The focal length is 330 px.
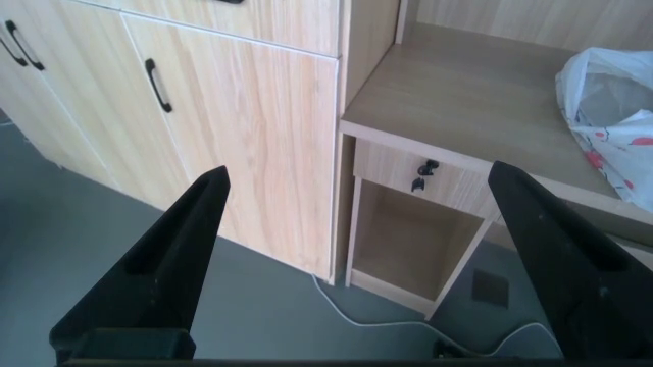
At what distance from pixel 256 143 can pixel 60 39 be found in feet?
1.69

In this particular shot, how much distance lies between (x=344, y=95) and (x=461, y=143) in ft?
0.71

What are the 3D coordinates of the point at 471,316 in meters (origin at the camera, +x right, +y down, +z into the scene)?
(0.466, 0.396, 1.074)

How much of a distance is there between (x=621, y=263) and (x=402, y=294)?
39.85 inches

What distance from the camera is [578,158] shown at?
54.7 cm

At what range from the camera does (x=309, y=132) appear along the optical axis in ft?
2.13

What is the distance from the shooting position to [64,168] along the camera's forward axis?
4.864 ft

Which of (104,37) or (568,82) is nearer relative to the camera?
(568,82)

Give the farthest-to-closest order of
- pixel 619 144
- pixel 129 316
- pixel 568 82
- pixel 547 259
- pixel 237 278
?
1. pixel 237 278
2. pixel 568 82
3. pixel 619 144
4. pixel 547 259
5. pixel 129 316

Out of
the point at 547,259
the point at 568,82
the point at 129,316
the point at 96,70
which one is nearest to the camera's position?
the point at 129,316

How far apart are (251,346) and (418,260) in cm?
58.4

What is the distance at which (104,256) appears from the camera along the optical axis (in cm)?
121.3

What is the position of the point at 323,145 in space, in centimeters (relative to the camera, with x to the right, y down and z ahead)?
(-0.5, -9.4, 66.0)

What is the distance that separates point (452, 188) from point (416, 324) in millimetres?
614

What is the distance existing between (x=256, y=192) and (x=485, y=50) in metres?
0.65

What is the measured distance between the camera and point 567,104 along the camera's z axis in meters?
0.55

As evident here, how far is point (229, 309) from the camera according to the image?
1093mm

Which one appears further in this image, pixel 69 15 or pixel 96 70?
pixel 96 70

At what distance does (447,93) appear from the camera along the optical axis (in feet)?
2.16

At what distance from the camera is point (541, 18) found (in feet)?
2.47

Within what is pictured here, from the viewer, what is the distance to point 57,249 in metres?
1.23

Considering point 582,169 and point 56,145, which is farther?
point 56,145

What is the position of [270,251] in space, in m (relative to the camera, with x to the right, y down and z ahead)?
(-0.182, 0.191, 1.096)
